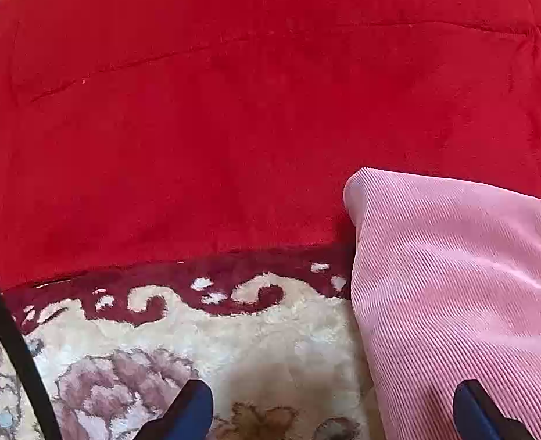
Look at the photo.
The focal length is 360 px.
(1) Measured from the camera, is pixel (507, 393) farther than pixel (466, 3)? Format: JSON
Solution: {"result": false}
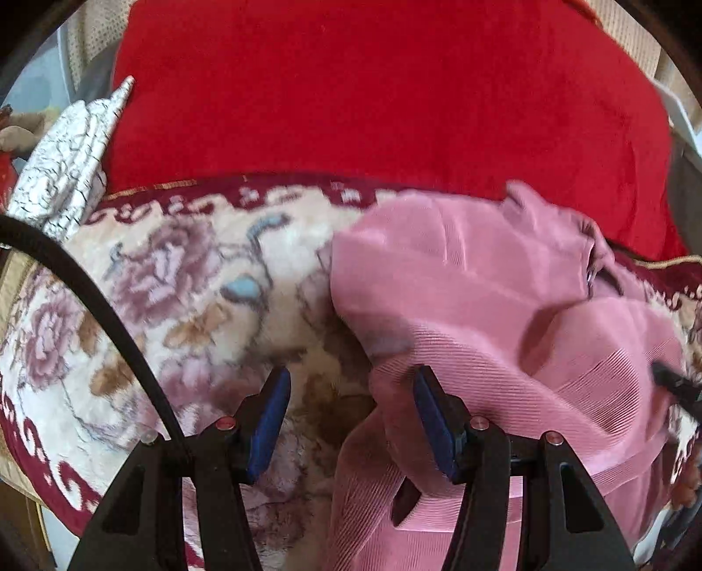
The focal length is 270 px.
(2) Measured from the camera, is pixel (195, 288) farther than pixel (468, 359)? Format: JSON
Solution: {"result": true}
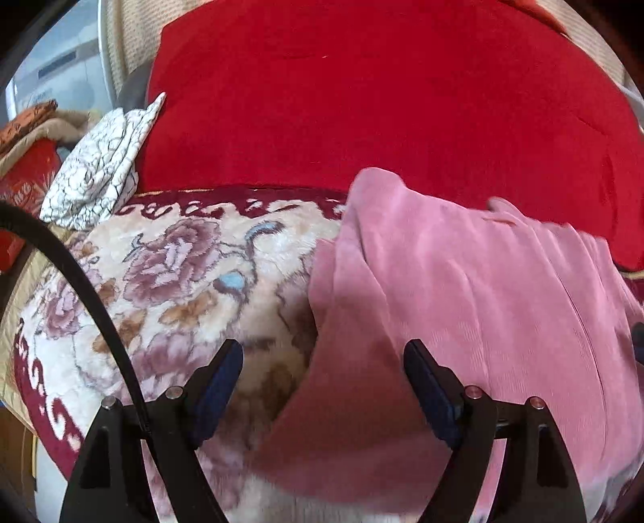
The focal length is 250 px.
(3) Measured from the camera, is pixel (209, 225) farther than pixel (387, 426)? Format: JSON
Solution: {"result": true}
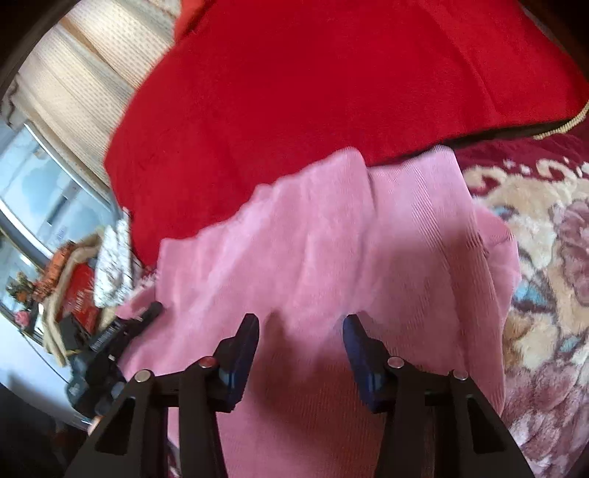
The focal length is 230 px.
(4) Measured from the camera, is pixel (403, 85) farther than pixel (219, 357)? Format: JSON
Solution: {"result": true}
